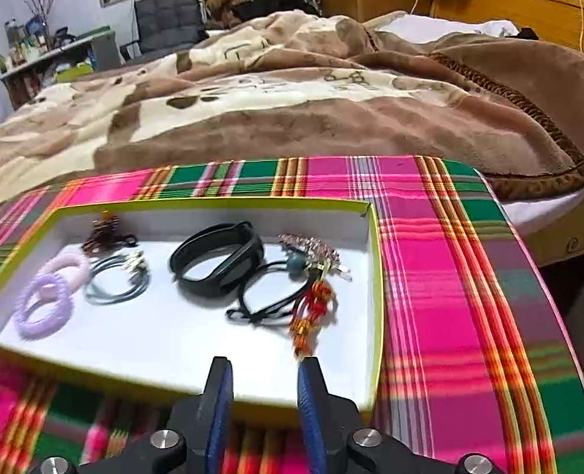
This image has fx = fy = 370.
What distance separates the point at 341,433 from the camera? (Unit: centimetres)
7.8 cm or so.
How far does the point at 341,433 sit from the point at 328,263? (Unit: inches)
Around 6.5 in.
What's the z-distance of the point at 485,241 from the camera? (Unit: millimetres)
260 mm or so.
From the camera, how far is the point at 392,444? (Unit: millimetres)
About 72 mm.
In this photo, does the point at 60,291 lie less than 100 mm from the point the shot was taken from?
No
